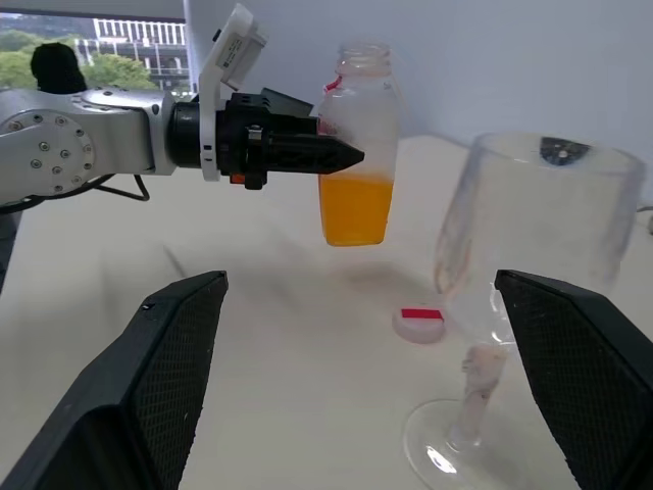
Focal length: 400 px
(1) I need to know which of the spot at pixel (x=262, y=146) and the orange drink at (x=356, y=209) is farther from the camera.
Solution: The orange drink at (x=356, y=209)
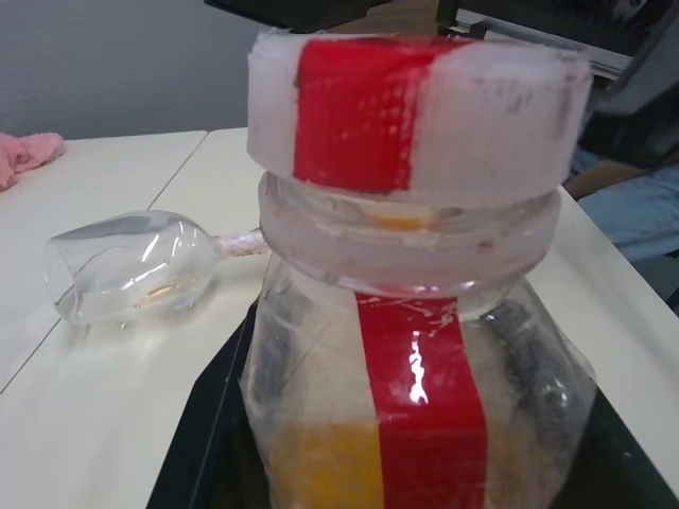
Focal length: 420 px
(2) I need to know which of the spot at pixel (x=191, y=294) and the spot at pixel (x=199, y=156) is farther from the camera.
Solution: The spot at pixel (x=199, y=156)
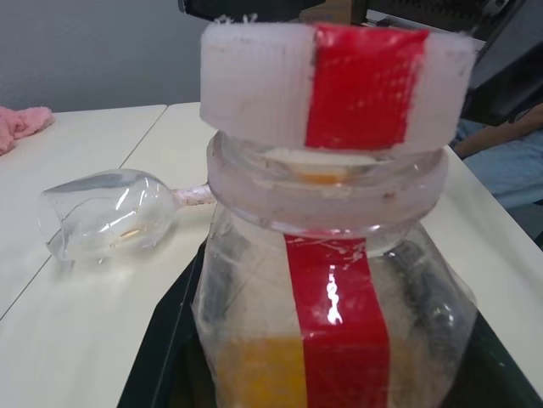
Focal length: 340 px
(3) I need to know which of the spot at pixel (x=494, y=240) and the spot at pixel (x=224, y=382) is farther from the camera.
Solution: The spot at pixel (x=494, y=240)
